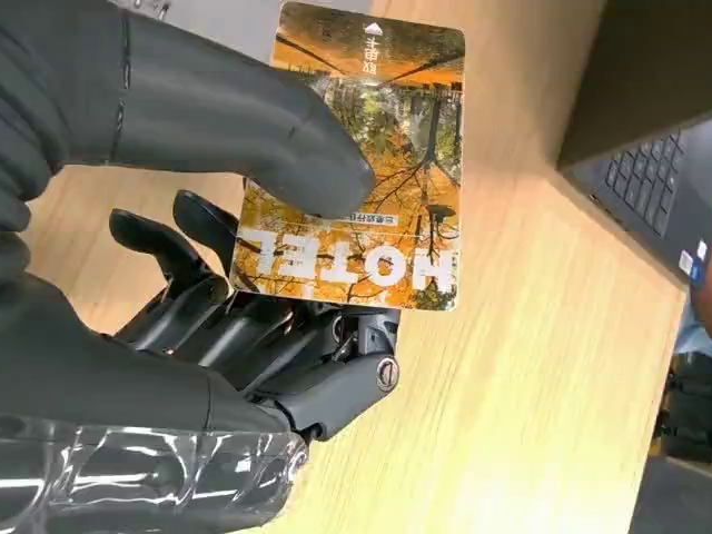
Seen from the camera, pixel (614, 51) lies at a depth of thirty-three centimetres.
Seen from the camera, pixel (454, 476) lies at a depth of thirty centimetres.
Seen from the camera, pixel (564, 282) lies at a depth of thirty-six centimetres.
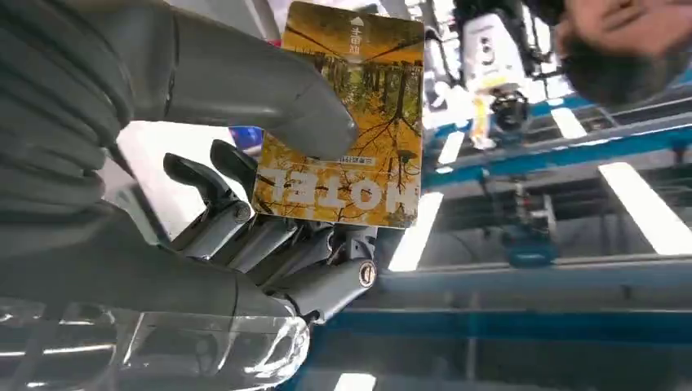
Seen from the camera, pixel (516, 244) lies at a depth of one hundred eighty-two centimetres.
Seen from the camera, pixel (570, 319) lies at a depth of one hundred seventy-one centimetres.
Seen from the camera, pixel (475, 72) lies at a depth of one hundred sixty-one centimetres.
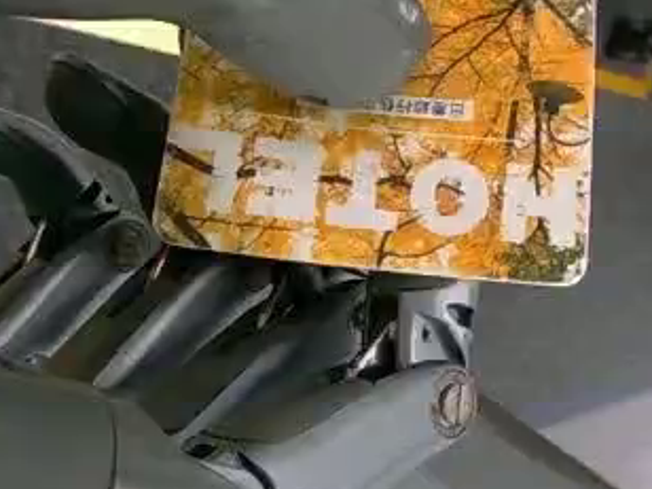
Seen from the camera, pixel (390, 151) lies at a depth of twelve centimetres.
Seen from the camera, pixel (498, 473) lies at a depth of one hundred twenty centimetres.
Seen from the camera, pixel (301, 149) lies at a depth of twelve centimetres.
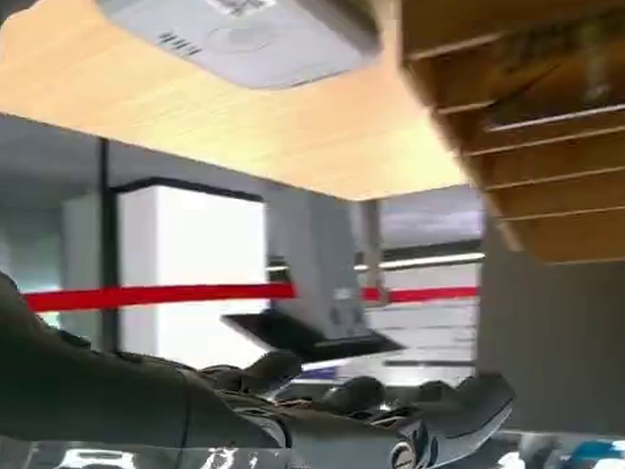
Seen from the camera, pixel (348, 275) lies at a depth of one hundred sixty-two centimetres.
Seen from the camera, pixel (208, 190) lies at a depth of three hundred eighty-three centimetres.
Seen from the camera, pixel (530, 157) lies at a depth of twenty-three centimetres.
